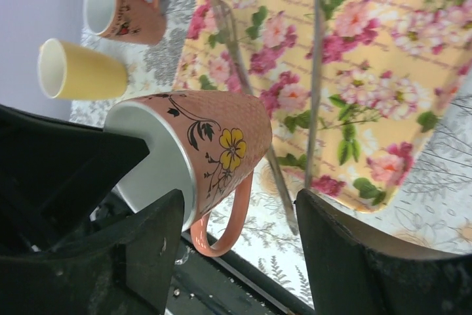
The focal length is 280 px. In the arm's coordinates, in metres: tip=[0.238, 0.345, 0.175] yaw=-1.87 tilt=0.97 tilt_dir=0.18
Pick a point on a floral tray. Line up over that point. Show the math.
Floral tray: at (403, 45)
Where the gripper would land: (333, 170)
Offset right in the picture ≈ 0.061 m
Offset up in the picture ≈ 0.112 m
Picture right, in the arm's axes = (cos(yaw), sin(yaw)) = (cos(-1.87), sin(-1.87)) = (-0.295, -0.956)
Picture up, in the arm's axes = (-sin(yaw), cos(yaw)) = (0.956, -0.295)
Move = offset right × picture right + offset up × picture up = 0.061 × (-0.295, -0.956) + 0.112 × (0.956, -0.295) = (0.089, -0.091) m
Target = tip + move = (0.238, 0.345) + (0.089, -0.091) = (0.327, 0.254) m
Distance to move = √(0.089² + (-0.091)²) = 0.127 m
Lined up already (within 0.02 m)? 0.127 ≥ 0.02, so no
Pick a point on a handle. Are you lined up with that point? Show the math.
Handle: at (212, 251)
Where the gripper would land: (333, 170)
Offset right in the picture ≈ -0.042 m
Offset up in the picture ≈ -0.047 m
Picture right, in the arm's axes = (cos(yaw), sin(yaw)) = (cos(-1.87), sin(-1.87)) = (-0.295, -0.956)
Picture up, in the arm's axes = (-sin(yaw), cos(yaw)) = (0.956, -0.295)
Move = offset right × picture right + offset up × picture up = -0.042 × (-0.295, -0.956) + (-0.047) × (0.956, -0.295) = (-0.033, 0.054) m
Target = tip + move = (0.238, 0.345) + (-0.033, 0.054) = (0.205, 0.399) m
Distance to move = √((-0.033)² + 0.054²) = 0.063 m
Lined up (within 0.02 m)? 0.063 ≥ 0.02, so no
